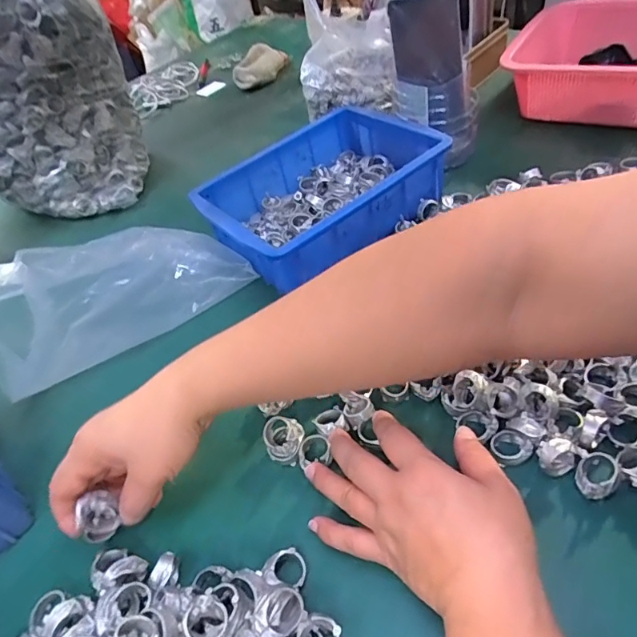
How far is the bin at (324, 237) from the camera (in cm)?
54.3
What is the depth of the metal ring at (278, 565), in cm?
30.3
